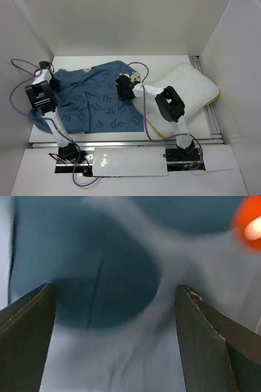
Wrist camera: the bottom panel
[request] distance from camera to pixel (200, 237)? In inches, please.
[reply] 5.3 in.
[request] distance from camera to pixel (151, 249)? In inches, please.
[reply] 5.5 in.
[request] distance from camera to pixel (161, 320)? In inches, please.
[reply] 6.0 in.
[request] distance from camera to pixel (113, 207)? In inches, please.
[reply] 5.2 in.
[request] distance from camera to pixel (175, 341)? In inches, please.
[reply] 6.1 in.
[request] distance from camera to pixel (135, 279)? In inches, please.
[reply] 5.7 in.
